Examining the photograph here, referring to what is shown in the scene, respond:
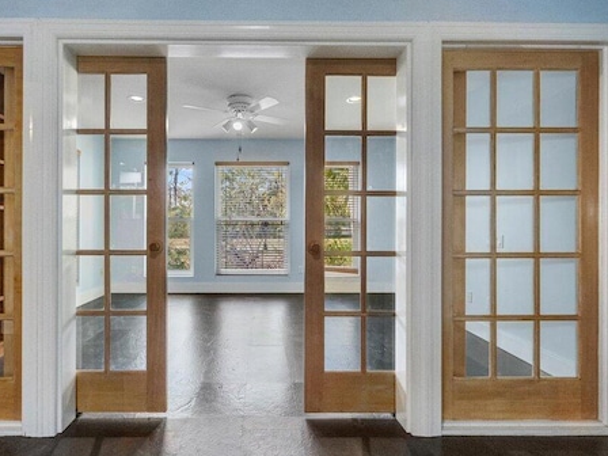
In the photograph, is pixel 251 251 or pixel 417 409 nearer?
pixel 417 409

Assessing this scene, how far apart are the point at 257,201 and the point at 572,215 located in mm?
5401

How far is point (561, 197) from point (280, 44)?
5.83 ft

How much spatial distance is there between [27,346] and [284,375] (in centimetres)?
177

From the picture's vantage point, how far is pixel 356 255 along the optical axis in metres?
2.72

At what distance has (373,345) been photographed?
2.70 meters

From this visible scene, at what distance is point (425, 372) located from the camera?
249cm

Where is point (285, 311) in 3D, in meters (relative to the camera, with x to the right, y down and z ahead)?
(-0.26, 1.11, 6.09)

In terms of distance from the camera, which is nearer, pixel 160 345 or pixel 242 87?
pixel 160 345

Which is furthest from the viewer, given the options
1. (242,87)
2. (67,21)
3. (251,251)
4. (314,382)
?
(251,251)

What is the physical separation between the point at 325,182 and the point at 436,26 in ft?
3.33

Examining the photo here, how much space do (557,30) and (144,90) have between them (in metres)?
2.27

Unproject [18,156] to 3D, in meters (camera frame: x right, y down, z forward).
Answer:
(-1.56, -0.39, 2.33)

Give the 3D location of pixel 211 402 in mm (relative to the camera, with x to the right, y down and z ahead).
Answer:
(-586, 1086, 2813)

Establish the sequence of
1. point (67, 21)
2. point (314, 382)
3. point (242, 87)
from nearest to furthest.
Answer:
point (67, 21) < point (314, 382) < point (242, 87)

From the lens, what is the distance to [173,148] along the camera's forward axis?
7296mm

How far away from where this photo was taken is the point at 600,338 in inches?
104

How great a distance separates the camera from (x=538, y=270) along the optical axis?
265 cm

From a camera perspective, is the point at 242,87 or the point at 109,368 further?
the point at 242,87

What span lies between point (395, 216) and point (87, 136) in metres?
1.85

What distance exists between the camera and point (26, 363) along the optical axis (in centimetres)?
227

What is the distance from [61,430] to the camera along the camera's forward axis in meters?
2.34

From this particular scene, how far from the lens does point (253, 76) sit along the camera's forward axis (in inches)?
162
